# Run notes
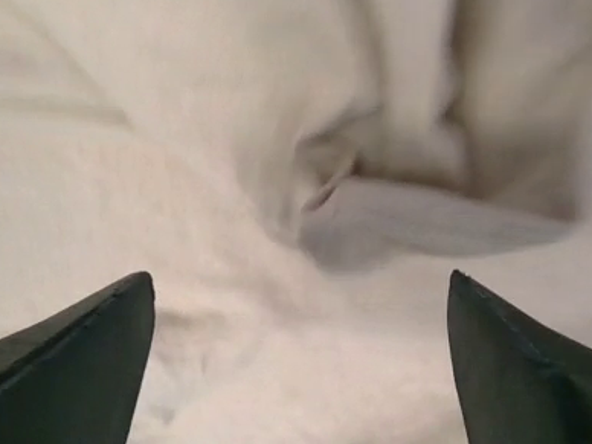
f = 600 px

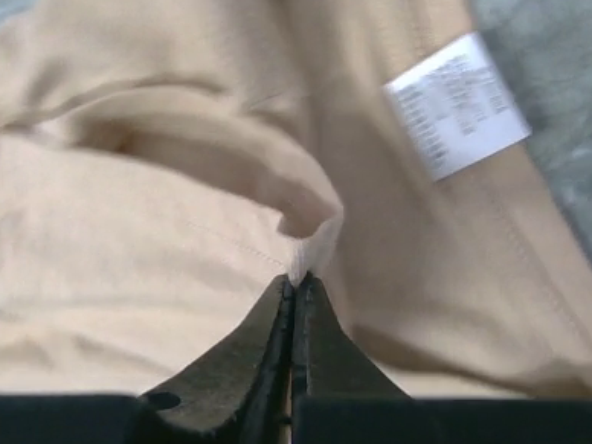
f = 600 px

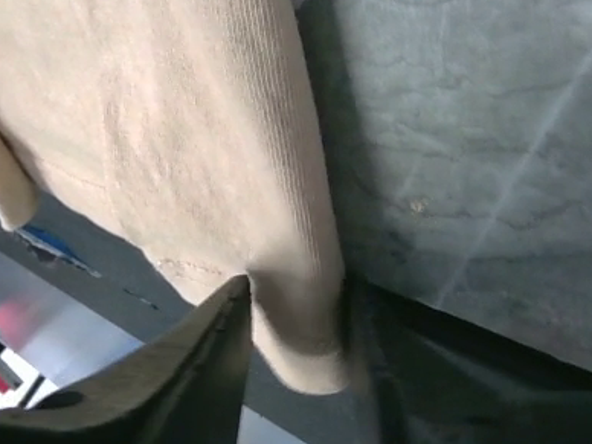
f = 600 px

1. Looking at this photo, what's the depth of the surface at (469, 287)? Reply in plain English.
About 4.7 inches.
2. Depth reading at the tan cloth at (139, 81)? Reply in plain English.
It's roughly 5.5 inches from the lens.
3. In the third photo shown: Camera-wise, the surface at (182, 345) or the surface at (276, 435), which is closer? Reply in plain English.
The closer one is the surface at (182, 345).
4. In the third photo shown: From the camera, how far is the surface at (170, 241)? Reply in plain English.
Looks like 6.4 inches.
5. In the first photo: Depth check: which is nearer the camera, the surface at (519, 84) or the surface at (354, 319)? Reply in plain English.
It looks like the surface at (519, 84) is nearer.
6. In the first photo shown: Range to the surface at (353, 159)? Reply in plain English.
Roughly 7.8 inches from the viewpoint.
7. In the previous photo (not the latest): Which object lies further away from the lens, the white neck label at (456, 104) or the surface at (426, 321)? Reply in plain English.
It would be the surface at (426, 321).
